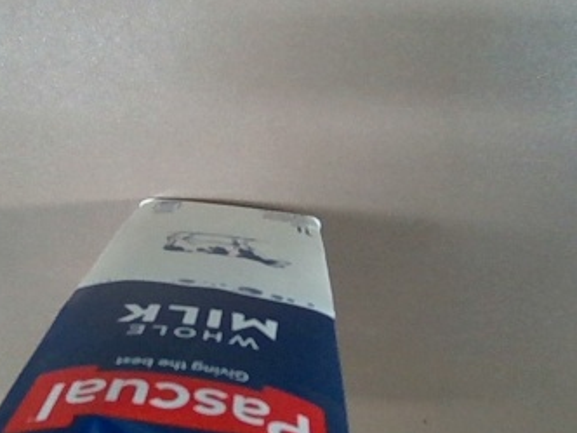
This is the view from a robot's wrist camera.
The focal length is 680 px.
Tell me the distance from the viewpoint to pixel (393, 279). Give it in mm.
Approximately 290 mm.
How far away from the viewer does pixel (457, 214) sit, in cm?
28.5 cm.
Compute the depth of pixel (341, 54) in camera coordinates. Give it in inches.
10.6 in, roughly.
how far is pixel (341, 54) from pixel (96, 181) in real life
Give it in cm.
11.1 cm
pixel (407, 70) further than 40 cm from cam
no
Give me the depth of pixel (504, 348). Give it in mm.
Its depth is about 300 mm.
